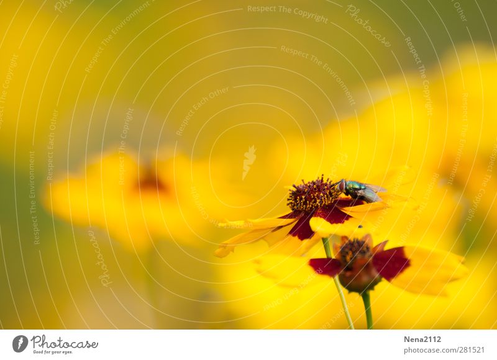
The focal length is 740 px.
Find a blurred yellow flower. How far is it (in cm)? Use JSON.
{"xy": [128, 199], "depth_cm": 13.5}
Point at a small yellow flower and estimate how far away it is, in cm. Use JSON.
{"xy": [373, 267], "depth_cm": 11.2}
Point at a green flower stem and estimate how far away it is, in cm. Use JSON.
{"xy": [338, 285], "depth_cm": 11.7}
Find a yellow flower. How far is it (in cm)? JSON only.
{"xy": [307, 216], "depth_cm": 12.0}
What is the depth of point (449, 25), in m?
0.136
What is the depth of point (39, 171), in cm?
13.3
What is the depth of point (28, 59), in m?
0.136
